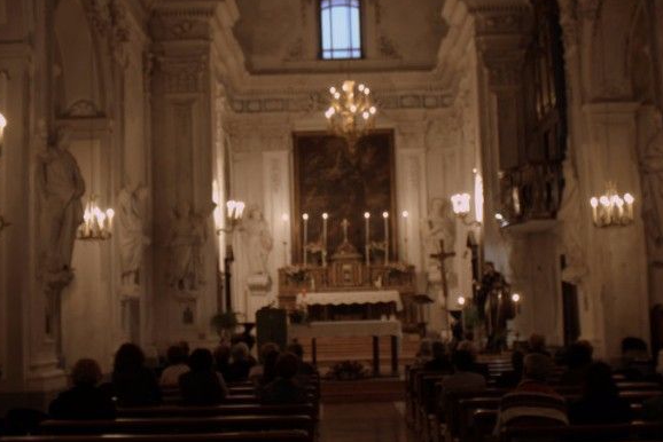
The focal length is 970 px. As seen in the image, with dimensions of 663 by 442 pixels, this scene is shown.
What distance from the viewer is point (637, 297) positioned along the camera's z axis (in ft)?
48.1

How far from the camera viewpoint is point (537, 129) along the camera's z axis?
19367 mm

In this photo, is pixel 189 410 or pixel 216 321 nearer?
pixel 189 410

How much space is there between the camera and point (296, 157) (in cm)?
2801

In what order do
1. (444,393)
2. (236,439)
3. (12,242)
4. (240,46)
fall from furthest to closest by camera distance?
(240,46) → (12,242) → (444,393) → (236,439)

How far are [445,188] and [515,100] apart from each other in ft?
24.1

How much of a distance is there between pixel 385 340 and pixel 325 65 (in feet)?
28.7

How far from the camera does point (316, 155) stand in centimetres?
2807

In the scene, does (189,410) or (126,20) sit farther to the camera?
(126,20)

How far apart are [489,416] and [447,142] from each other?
22188 mm

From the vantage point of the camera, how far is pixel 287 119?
2804 centimetres

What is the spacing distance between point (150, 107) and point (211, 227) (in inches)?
111

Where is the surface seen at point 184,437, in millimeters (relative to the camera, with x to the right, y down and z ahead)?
(-831, 1225, 5393)

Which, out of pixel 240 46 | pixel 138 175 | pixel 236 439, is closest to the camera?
pixel 236 439

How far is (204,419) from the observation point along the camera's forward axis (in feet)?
20.6

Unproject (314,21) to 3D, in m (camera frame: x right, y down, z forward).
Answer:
(-0.49, -5.85, 28.44)

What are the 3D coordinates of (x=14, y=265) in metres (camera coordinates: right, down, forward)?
(-3.47, 0.48, 10.49)

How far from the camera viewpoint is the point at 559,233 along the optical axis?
18227 millimetres

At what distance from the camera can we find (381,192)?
28.1 meters

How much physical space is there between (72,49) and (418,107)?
14.7 metres

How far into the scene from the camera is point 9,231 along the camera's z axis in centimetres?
1052

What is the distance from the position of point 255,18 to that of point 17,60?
17.9m
